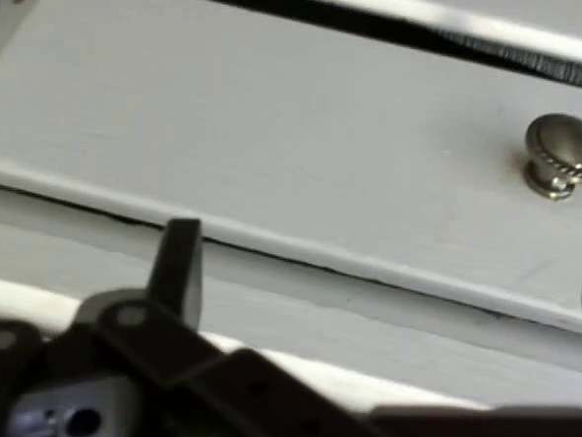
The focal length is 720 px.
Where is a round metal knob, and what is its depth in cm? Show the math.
Position in the image: (569, 147)
Opposite edges: (569, 115), (569, 195)
Span in the image = 195 - 115 = 80 px
True span ~ 2.8 cm
Distance = focal length * true span / span in the image = 720 * 2.8 / 80 = 25.2 cm
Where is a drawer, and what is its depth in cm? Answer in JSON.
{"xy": [162, 107], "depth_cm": 25.2}
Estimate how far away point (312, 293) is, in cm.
22.7
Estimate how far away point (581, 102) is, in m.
0.279
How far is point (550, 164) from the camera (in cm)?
24.1
